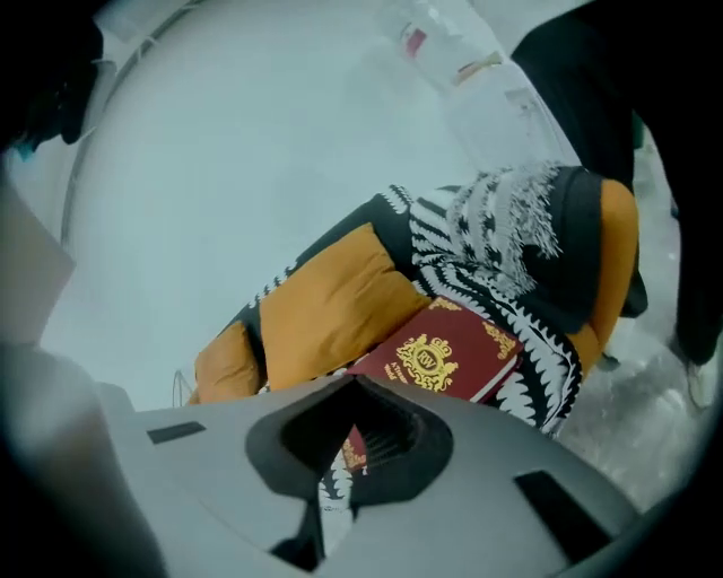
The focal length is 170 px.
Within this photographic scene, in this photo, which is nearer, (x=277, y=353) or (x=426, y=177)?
(x=277, y=353)

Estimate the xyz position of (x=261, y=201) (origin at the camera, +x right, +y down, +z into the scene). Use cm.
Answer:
(-37.7, -34.6, 56.7)

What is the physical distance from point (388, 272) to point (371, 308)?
0.343ft

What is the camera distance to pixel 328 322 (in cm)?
38.3

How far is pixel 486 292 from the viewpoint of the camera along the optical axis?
277 mm

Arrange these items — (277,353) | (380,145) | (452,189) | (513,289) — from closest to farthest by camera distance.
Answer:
(513,289), (452,189), (277,353), (380,145)

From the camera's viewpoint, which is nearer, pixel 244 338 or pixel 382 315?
pixel 382 315

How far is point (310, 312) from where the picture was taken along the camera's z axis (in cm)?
42.7

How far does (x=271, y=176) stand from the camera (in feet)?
1.764

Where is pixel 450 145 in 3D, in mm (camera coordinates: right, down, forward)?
(372, -595, 523)

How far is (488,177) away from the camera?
0.748 feet

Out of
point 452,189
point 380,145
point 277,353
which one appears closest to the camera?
point 452,189

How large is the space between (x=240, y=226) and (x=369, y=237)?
536 millimetres

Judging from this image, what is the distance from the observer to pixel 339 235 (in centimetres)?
59.7

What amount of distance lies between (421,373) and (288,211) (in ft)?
2.178

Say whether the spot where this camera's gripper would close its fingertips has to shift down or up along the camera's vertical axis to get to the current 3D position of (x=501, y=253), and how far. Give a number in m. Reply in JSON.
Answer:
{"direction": "up", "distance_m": 0.118}

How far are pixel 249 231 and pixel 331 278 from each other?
452mm

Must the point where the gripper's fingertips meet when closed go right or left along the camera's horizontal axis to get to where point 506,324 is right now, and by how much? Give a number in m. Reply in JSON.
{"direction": "right", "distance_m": 0.235}

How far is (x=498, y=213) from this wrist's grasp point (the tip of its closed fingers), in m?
0.303

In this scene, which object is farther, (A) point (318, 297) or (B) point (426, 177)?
(B) point (426, 177)

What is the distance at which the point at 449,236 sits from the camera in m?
0.380

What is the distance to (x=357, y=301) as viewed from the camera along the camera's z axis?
0.364m

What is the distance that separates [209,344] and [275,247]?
524 mm

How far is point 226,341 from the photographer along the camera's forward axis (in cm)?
57.2

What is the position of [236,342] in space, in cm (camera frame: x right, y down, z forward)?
(-48.4, 20.7, 57.9)

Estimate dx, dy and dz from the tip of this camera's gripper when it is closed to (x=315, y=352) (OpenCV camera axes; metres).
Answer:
(-0.091, 0.089, 0.264)

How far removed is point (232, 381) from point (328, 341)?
0.478m
